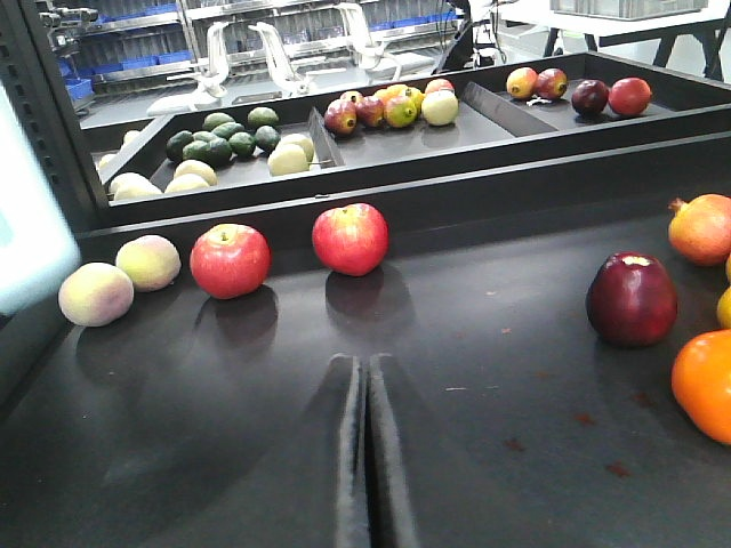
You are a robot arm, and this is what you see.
point (83, 175) depth estimate ... 858mm.
point (255, 370) camera depth ... 590mm.
camera range to point (170, 251) ... 789mm.
